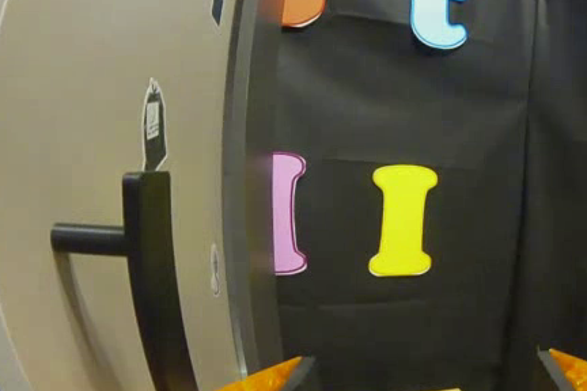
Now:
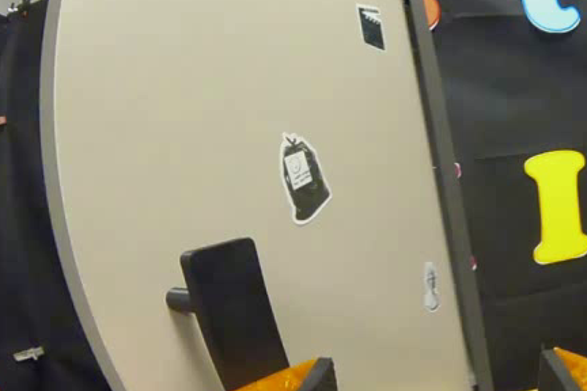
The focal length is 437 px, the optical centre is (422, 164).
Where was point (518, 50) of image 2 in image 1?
[394, 59]
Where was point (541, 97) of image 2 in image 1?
[407, 109]
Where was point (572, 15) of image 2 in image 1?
[459, 33]
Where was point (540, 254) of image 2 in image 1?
[375, 265]
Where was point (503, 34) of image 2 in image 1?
[383, 40]
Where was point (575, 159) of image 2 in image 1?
[428, 177]
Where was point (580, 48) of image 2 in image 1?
[461, 67]
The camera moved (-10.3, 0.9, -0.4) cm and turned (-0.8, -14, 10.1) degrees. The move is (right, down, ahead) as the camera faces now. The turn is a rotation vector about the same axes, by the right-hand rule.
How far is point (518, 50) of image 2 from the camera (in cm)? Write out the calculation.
Match in image 1: (394, 59)
Lens distortion: too large to triangulate
Estimated depth ≈ 99.7 cm
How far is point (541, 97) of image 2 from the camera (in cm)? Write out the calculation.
Match in image 1: (407, 109)
Lens distortion: too large to triangulate
Estimated depth ≈ 100.2 cm
